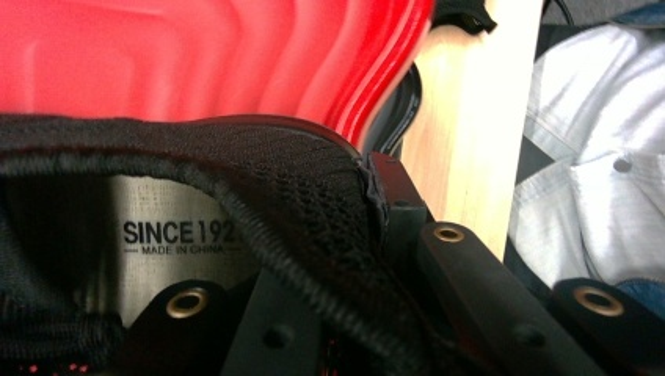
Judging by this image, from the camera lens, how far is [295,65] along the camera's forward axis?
0.167m

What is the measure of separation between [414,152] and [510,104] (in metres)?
0.136

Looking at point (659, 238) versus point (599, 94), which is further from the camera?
point (599, 94)

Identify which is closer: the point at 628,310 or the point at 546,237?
the point at 628,310

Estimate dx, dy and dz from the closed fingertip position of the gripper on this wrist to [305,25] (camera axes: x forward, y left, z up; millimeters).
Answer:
(52, 23, 80)

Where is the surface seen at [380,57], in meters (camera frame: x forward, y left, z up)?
(0.169, -0.024, 0.065)

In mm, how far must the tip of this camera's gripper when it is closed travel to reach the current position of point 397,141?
278

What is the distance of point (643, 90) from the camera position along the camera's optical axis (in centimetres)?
38.4

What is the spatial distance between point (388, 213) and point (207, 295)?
0.045 meters

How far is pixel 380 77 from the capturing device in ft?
0.557

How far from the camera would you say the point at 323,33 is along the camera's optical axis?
0.545 ft

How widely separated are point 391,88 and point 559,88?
1.368ft

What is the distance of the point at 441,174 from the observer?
0.463m

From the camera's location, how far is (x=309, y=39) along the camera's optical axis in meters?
0.165

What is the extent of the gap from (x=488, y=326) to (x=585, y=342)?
0.018 metres

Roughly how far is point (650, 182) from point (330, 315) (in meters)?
0.458

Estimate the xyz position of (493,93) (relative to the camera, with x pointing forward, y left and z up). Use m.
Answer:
(0.443, -0.210, 0.125)

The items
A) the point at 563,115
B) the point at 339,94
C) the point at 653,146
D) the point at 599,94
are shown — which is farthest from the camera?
the point at 563,115

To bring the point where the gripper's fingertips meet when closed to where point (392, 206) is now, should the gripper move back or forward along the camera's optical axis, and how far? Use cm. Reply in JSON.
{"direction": "back", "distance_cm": 2.7}

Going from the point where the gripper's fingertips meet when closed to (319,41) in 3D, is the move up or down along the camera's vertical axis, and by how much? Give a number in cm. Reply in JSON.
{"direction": "up", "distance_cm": 7.4}

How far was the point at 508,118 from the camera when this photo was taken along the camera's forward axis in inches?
17.35

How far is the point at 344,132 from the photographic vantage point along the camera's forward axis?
16.8 cm

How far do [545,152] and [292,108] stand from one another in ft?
1.407

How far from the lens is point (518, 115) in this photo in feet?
1.438

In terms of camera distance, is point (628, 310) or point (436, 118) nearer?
point (628, 310)

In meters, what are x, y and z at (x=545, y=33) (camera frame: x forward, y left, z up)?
(0.494, -0.311, 0.227)

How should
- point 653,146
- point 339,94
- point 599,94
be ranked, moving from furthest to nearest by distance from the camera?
point 599,94
point 653,146
point 339,94
